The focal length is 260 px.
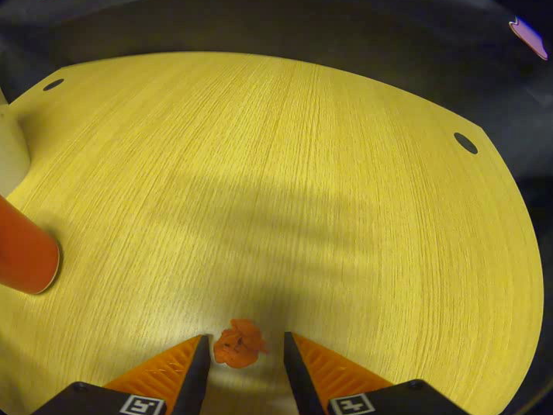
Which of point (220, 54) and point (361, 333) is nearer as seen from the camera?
point (361, 333)

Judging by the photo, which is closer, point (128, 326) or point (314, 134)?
point (128, 326)

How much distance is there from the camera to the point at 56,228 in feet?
0.567

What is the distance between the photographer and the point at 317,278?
0.187 m

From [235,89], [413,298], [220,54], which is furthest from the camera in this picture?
[220,54]

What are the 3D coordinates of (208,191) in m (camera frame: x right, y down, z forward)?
(-0.061, -0.017, 0.219)

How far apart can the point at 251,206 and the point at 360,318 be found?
0.141 m

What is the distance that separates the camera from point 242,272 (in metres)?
0.181

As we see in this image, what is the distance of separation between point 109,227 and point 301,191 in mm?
180

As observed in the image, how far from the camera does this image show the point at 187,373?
8.7cm

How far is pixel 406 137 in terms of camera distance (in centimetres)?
32.2

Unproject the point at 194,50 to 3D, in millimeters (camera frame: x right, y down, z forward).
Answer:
(-158, -381, 407)

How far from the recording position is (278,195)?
22.6 centimetres

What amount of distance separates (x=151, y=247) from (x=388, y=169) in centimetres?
26.7

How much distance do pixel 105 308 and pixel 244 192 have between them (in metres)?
0.165

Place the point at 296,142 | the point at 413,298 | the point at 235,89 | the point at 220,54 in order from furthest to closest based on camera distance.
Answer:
the point at 220,54
the point at 235,89
the point at 296,142
the point at 413,298

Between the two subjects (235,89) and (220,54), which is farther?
(220,54)

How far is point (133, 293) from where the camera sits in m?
0.157

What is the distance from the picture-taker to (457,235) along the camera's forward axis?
9.31 inches

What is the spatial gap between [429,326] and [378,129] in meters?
0.286

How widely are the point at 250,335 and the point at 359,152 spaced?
24.6 cm

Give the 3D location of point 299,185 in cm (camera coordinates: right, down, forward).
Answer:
(2.2, -2.4, 23.7)

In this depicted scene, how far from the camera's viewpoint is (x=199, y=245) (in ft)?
0.618
